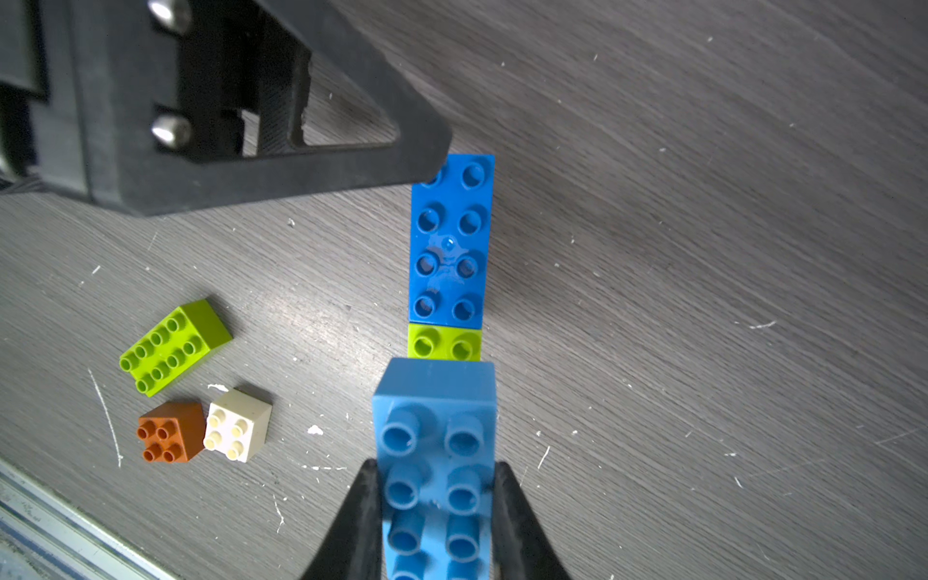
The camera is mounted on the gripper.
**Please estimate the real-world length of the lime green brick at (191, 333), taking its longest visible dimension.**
6.7 cm.

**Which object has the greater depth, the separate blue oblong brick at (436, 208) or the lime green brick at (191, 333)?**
The lime green brick.

